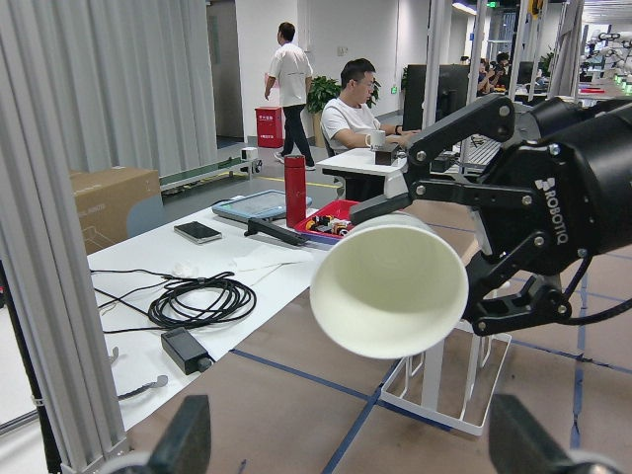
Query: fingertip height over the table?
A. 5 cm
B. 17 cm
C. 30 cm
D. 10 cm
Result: C. 30 cm
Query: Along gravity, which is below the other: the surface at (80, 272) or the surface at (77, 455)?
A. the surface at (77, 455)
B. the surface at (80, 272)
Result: A. the surface at (77, 455)
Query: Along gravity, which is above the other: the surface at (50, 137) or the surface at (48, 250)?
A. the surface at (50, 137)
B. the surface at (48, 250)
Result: A. the surface at (50, 137)
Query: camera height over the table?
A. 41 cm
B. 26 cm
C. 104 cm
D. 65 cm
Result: A. 41 cm
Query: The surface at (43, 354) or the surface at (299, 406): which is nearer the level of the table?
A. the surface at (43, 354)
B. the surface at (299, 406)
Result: B. the surface at (299, 406)
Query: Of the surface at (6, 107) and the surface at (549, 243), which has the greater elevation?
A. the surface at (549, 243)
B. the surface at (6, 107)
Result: B. the surface at (6, 107)
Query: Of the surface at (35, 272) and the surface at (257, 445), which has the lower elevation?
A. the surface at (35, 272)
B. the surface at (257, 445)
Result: B. the surface at (257, 445)
